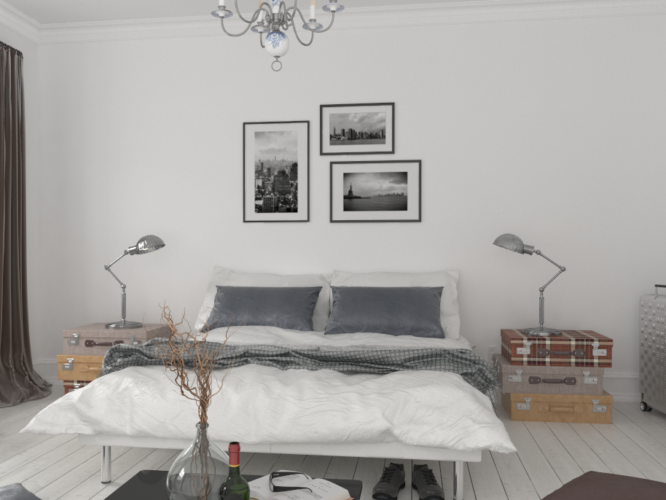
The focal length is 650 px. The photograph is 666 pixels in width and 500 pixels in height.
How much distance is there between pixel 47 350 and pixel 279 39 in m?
3.89

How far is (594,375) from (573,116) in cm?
196

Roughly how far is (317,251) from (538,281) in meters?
1.73

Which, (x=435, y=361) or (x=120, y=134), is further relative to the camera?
(x=120, y=134)

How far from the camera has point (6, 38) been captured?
507cm

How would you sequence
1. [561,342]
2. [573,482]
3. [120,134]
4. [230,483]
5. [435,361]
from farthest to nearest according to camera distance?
[120,134] > [561,342] > [435,361] > [573,482] > [230,483]

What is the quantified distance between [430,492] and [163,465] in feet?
4.69

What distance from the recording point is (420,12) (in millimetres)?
5057

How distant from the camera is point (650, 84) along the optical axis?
4876mm

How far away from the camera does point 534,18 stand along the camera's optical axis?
4968 mm

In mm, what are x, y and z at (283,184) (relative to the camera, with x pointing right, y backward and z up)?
(-397, -5213, 525)

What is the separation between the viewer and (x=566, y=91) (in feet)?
16.2

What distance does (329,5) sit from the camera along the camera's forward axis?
2.80m

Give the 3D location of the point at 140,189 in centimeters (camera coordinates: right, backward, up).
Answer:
(-160, -537, 51)

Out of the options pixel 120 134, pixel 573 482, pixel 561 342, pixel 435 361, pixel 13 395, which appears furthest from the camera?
pixel 120 134

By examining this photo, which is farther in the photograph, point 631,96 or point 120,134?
point 120,134

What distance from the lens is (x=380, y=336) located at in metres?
4.40

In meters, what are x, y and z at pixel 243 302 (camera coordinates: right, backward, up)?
(-0.65, -4.63, -0.38)

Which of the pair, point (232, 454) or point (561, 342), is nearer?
point (232, 454)

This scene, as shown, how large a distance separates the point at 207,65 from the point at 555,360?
351cm

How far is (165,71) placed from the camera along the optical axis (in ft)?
17.6

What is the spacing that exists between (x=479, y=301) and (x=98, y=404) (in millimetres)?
3045

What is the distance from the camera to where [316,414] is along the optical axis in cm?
279
